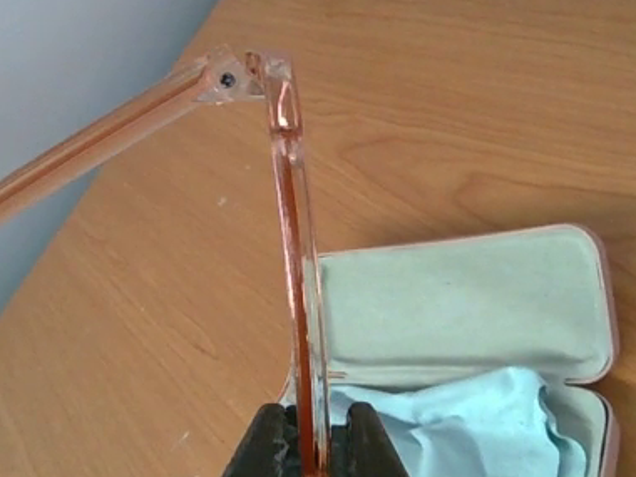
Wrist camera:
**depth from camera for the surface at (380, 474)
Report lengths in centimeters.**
~7.2 centimeters

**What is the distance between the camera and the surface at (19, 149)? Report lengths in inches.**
~28.1 inches

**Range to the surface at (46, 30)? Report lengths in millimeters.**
~679 millimeters

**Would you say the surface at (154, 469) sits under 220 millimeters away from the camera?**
No

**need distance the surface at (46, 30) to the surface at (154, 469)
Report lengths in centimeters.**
~48.0 centimeters

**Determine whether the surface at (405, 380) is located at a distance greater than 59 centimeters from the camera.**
No

